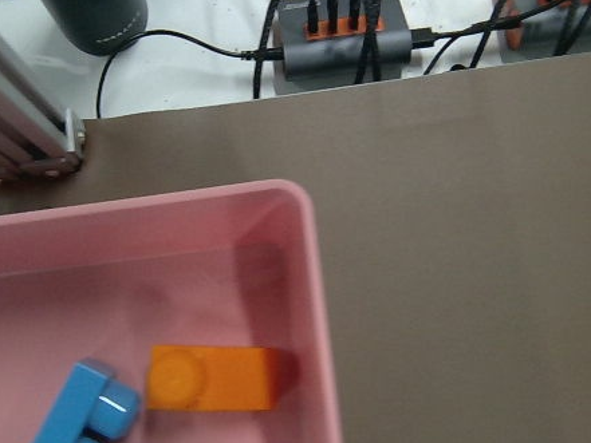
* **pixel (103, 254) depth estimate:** 33 cm
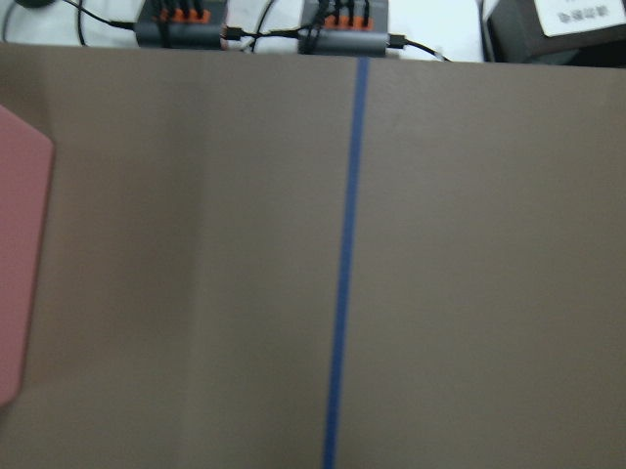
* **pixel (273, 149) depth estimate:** 39 cm
